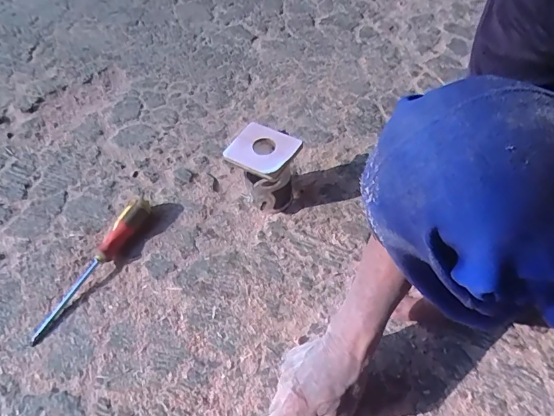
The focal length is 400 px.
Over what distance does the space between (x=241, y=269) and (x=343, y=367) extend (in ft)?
0.710

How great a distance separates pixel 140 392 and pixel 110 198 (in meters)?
0.307

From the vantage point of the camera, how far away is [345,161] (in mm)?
695

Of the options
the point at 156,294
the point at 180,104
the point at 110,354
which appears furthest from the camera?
the point at 180,104

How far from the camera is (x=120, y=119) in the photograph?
744 mm

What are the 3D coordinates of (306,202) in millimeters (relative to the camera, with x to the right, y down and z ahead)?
(47, -9, 641)

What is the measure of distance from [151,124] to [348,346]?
0.533 metres

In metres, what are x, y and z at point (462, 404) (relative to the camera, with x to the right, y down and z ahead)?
(0.218, 0.232, 0.473)

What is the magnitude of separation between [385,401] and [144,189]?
1.545 feet

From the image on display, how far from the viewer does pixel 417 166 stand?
217mm

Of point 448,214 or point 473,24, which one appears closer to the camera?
point 448,214

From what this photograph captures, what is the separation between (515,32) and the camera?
11.27 inches

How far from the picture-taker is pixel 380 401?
1.556 feet

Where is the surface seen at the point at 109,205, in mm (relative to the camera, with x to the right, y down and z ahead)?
(-265, -4, 634)

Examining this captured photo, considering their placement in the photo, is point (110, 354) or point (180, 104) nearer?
point (110, 354)

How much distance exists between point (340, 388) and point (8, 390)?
38.4 cm

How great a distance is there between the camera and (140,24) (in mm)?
938

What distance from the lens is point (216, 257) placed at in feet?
1.908

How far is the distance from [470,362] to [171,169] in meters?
0.526

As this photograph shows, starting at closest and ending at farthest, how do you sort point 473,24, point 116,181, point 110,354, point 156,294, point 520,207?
point 520,207
point 110,354
point 156,294
point 116,181
point 473,24

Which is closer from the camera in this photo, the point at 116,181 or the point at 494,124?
the point at 494,124

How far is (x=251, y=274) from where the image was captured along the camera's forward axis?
56.7 cm

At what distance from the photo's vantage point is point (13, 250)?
0.581m
